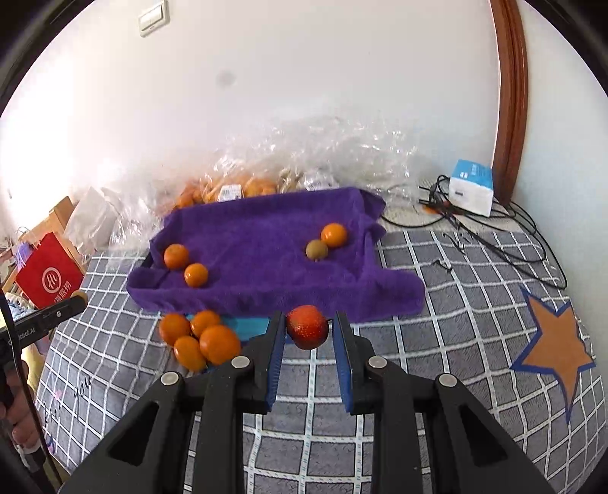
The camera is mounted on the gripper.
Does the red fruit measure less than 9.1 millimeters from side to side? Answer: no
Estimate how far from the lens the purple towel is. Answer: 343 millimeters
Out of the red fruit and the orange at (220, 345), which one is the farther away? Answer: the orange
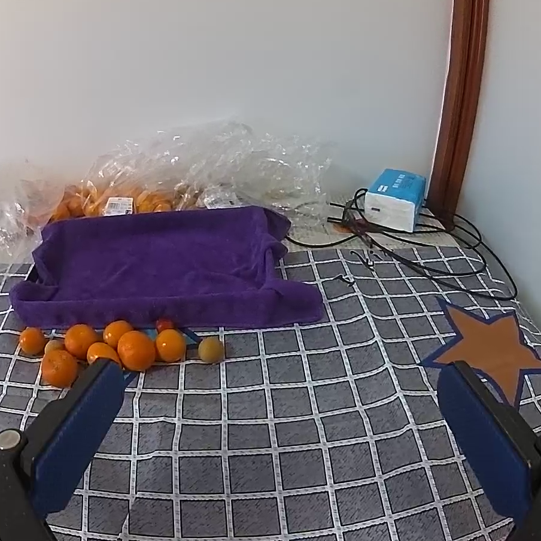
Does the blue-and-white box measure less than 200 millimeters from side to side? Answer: yes
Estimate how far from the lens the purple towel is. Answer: 485 millimeters
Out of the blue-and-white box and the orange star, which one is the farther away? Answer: the blue-and-white box
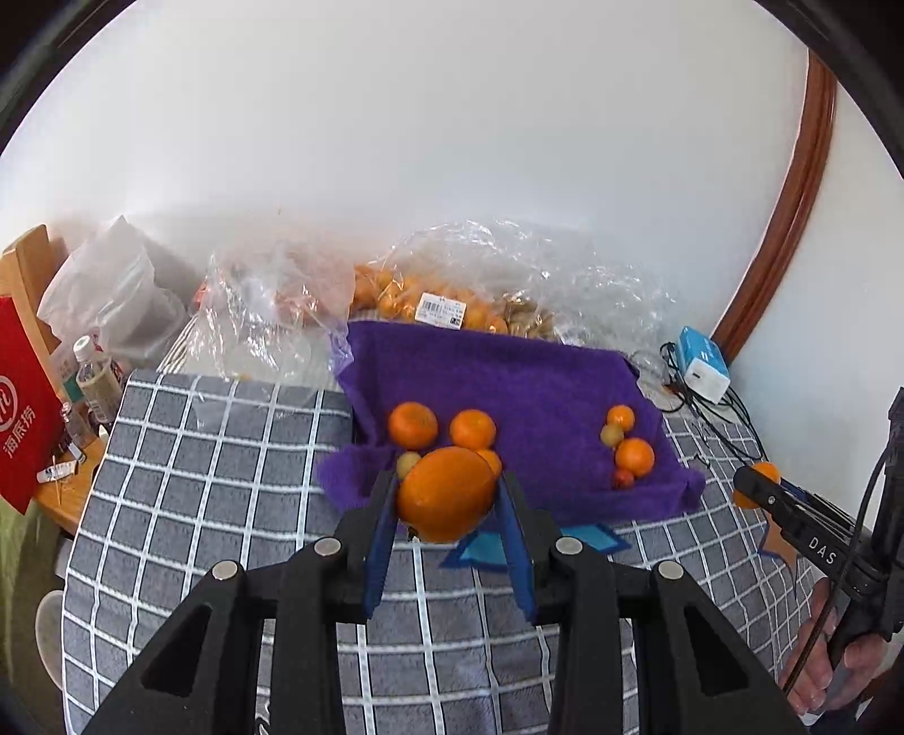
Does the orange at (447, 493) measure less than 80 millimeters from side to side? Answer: yes
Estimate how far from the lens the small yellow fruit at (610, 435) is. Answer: 333 millimeters
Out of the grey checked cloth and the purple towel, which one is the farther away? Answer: the purple towel
